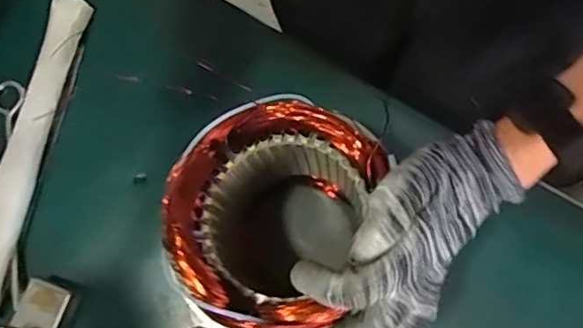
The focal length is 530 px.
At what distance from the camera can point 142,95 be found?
0.528 m

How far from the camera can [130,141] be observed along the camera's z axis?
51.9cm

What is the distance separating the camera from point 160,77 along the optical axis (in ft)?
1.724

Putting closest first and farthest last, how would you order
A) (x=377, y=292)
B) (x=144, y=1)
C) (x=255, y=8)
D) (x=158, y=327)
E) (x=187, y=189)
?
(x=377, y=292) → (x=187, y=189) → (x=158, y=327) → (x=144, y=1) → (x=255, y=8)

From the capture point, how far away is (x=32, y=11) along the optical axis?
1.748ft

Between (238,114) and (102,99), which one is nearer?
(238,114)

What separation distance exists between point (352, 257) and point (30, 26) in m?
0.417

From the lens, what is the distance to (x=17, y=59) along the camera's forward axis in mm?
536

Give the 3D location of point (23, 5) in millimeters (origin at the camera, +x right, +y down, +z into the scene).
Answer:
(-254, -152, 529)

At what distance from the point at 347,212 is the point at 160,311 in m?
0.185

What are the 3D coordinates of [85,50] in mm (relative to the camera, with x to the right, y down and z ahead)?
(-197, -110, 529)

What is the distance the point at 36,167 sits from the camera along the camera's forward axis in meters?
0.506

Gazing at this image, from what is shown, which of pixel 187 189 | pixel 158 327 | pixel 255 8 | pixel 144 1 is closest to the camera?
pixel 187 189

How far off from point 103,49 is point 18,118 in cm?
9.8

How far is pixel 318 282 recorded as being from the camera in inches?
11.59

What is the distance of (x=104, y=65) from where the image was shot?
0.530 m

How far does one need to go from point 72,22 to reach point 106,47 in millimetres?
38

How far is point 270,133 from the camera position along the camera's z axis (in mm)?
360

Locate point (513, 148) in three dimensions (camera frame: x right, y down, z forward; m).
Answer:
(0.131, -0.009, 0.305)

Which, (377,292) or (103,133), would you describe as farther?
(103,133)

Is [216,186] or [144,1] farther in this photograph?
[144,1]

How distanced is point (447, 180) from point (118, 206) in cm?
32.3

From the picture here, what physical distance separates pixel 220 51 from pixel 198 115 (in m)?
0.065
